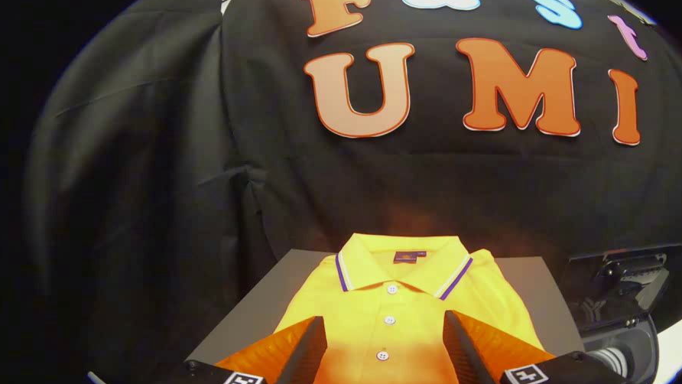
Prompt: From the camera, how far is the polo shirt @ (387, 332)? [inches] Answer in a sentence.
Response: The z-distance from the camera to the polo shirt @ (387, 332) is 8 in.

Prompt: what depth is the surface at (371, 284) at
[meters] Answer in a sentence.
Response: The surface at (371, 284) has a depth from the camera of 0.28 m.

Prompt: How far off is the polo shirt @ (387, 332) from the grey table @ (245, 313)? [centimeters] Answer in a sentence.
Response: The vector from the grey table @ (245, 313) to the polo shirt @ (387, 332) has a length of 21 cm.

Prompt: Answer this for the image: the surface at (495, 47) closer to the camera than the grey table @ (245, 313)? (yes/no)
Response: no

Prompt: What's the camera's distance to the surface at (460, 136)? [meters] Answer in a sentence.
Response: From where the picture was taken, the surface at (460, 136) is about 0.60 m away.

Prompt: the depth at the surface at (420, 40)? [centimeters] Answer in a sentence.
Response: Along the camera's viewing axis, the surface at (420, 40) is 55 cm out.

